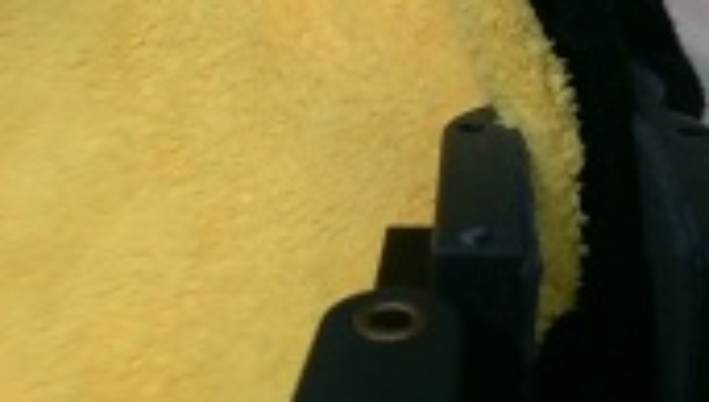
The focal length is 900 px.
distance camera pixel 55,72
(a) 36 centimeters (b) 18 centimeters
b
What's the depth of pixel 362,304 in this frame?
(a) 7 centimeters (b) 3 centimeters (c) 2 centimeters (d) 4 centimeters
a
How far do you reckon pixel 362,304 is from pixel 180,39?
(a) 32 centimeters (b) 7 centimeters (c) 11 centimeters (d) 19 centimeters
c
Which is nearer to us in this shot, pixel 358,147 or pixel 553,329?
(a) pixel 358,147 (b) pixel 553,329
b
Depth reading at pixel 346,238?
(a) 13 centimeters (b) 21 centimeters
a
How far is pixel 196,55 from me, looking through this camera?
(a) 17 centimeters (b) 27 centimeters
a
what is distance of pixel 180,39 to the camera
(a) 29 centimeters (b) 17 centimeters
b
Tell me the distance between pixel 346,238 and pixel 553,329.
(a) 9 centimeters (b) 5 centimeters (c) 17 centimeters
b
